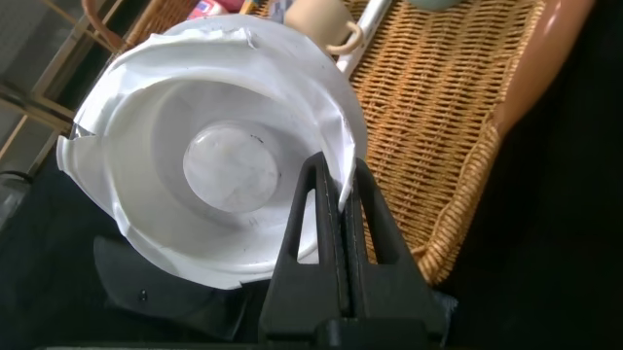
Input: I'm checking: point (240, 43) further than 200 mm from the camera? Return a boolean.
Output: False
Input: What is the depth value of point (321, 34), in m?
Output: 0.264 m.
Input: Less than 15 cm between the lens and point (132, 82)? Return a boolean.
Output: True
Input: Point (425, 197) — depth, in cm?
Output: 21.5 cm.
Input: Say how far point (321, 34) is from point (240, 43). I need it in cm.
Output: 18.6 cm.
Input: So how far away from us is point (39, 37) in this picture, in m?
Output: 1.538 m.
